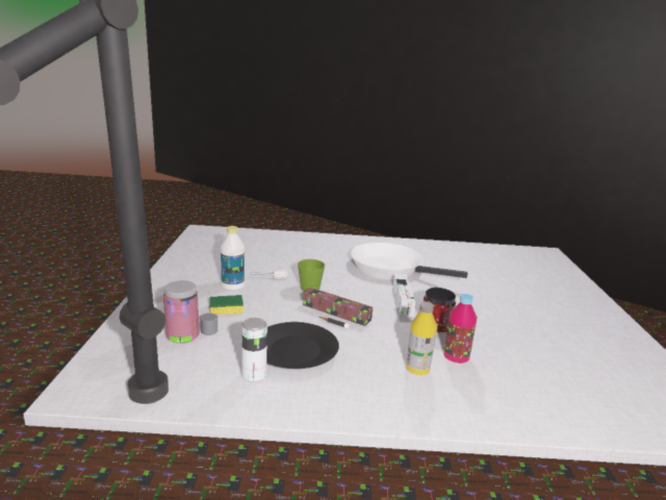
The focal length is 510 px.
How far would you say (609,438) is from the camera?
3.325 ft

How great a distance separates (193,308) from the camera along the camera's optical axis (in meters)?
1.215

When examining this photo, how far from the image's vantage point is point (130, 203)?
882 millimetres

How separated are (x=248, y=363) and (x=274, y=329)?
207mm

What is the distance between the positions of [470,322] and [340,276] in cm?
55.5

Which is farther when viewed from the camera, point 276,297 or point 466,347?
point 276,297

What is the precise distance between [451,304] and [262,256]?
708 mm

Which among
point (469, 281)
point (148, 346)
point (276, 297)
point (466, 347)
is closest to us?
point (148, 346)

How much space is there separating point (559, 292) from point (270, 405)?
1057 mm

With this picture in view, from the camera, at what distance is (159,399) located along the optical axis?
1.032m

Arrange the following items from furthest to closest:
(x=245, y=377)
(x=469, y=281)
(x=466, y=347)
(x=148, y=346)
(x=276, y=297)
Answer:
(x=469, y=281)
(x=276, y=297)
(x=466, y=347)
(x=245, y=377)
(x=148, y=346)

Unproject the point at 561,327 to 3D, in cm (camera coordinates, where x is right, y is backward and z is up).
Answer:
(63.4, -142.3, -21.5)

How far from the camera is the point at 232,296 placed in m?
1.418

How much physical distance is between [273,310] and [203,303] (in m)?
0.197

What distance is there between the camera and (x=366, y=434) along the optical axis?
3.222ft

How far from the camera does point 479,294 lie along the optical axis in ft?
5.217

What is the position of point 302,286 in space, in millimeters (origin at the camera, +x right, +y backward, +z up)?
(-92, -1533, -111)

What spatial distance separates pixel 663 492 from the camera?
2.010 meters

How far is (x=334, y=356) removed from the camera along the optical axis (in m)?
1.186

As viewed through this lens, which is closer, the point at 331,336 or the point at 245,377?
the point at 245,377

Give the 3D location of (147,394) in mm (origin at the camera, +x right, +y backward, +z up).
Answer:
(-367, -1012, -285)

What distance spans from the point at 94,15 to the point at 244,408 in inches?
29.07

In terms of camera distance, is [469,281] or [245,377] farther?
[469,281]
